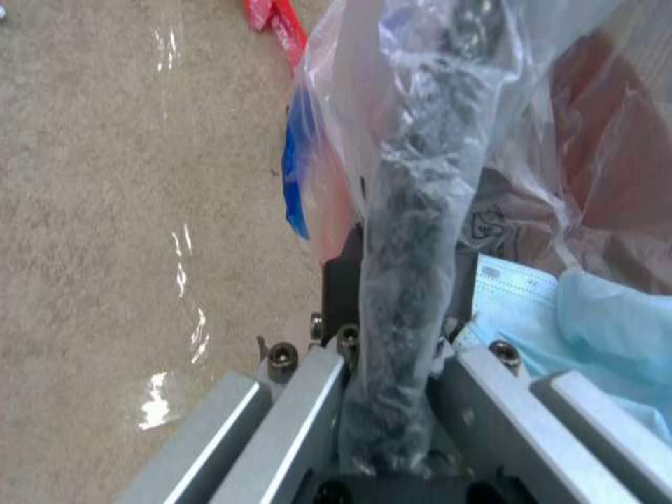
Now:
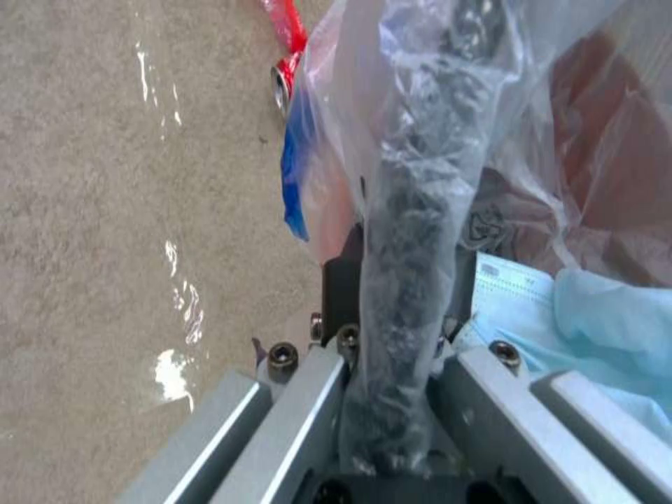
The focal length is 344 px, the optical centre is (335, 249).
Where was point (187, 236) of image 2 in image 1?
[197, 259]
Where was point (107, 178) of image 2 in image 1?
[124, 197]
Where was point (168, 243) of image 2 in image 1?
[179, 265]
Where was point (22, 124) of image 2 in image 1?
[45, 138]
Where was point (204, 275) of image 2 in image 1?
[212, 297]
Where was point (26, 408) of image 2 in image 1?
[34, 416]
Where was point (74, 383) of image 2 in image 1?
[81, 395]
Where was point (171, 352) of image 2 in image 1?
[177, 370]
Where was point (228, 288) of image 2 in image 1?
[235, 313]
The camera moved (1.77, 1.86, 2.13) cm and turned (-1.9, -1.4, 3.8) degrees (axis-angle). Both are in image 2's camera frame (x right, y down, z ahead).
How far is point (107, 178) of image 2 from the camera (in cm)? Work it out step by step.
Match in image 1: (124, 197)
Lens distortion: small, but non-square pixels can throw off triangulation
Depth ≈ 40.8 cm
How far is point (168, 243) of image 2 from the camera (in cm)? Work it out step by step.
Match in image 1: (179, 265)
Lens distortion: small
Corrected for the turn = (179, 265) rotated by (1.9, 1.4, -3.8) degrees = (190, 263)
Parallax in x = 190 − 168 = 22 px
Pixels from centre = 190 − 335 = -145 px
Depth = (focal length × move right − pixels from centre × move ahead) / parallax = (344 × 1.77 − (-145) × 2.13) / 22 = (608.88 − (-308.85)) / 22 = 917.73 / 22 = 41.7 cm
